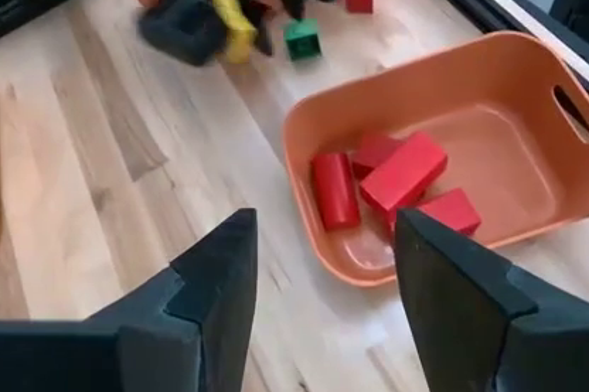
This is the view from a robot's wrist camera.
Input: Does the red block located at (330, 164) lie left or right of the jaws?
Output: Right, judging by the image.
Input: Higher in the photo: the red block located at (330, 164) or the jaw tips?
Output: The red block located at (330, 164) is higher in the photo.
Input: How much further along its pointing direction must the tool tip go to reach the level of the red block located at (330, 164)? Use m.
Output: About 0.24 m along the axis.
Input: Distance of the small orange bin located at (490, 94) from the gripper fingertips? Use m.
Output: 0.33 m, roughly.
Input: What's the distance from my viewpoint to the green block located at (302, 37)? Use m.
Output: Roughly 0.44 m.
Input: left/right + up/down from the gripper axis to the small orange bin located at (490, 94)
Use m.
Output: Shift 0.17 m to the right and 0.03 m down.
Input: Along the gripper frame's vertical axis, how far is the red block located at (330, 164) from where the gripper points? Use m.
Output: The up/down offset of the red block located at (330, 164) from the tool axis, in the gripper's own frame, is 0.08 m down.
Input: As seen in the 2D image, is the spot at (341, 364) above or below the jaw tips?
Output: In the 2D image, the spot at (341, 364) is below the jaw tips.
